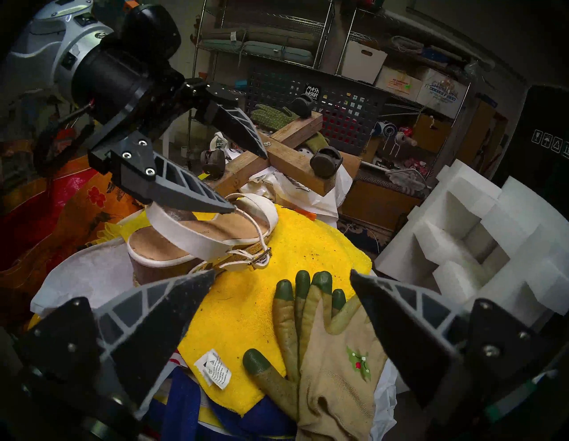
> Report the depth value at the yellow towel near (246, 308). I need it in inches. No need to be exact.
Approximately 9 inches.
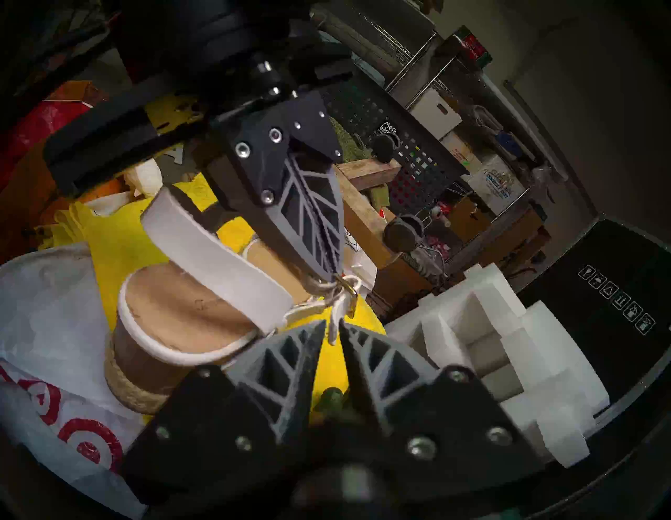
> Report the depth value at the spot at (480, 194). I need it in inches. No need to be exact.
Approximately 78 inches.
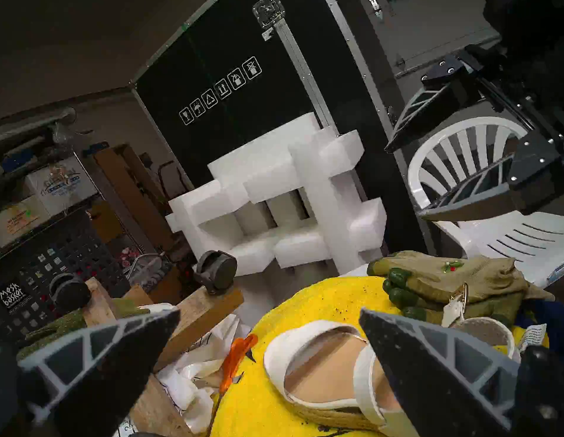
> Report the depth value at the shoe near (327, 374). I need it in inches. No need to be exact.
Approximately 10 inches.
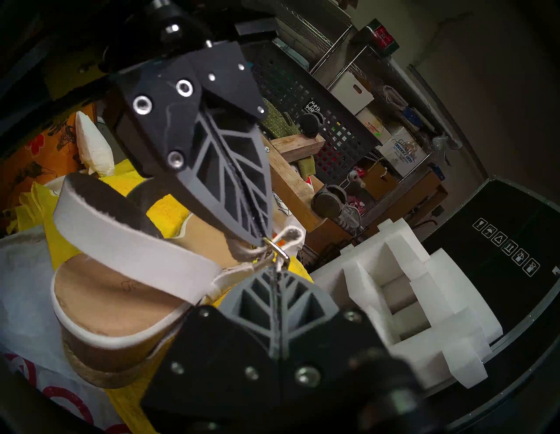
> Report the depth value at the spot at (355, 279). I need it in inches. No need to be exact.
Approximately 40 inches.
